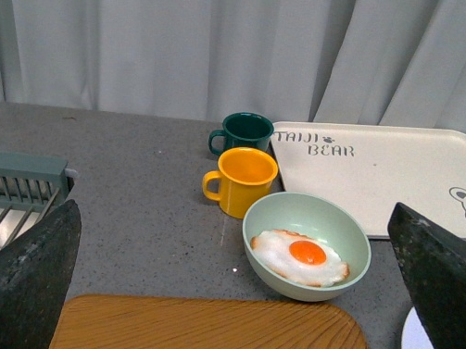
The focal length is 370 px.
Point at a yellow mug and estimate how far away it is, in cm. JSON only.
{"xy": [246, 173], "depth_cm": 50.6}
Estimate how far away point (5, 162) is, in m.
0.560
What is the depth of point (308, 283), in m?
0.375
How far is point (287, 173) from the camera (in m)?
0.578
